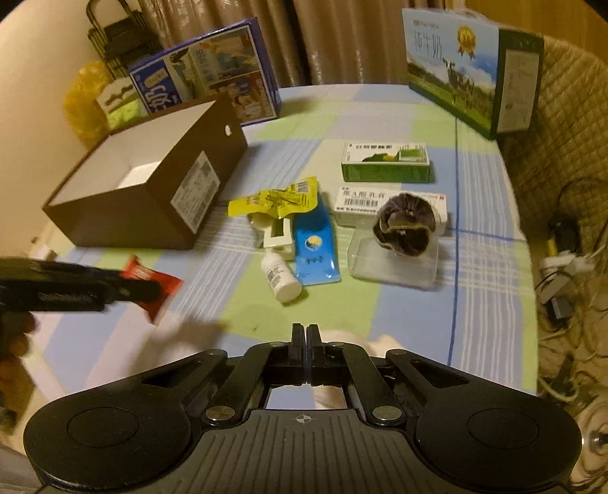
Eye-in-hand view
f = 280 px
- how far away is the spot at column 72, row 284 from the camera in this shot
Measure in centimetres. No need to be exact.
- around 13 cm
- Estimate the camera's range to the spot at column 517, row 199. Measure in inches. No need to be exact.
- around 22 in
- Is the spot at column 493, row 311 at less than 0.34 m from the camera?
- yes
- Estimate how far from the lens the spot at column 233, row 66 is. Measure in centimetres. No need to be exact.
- around 44 cm
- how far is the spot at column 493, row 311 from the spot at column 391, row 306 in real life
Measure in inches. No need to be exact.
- around 4 in
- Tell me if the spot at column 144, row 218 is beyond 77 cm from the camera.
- no
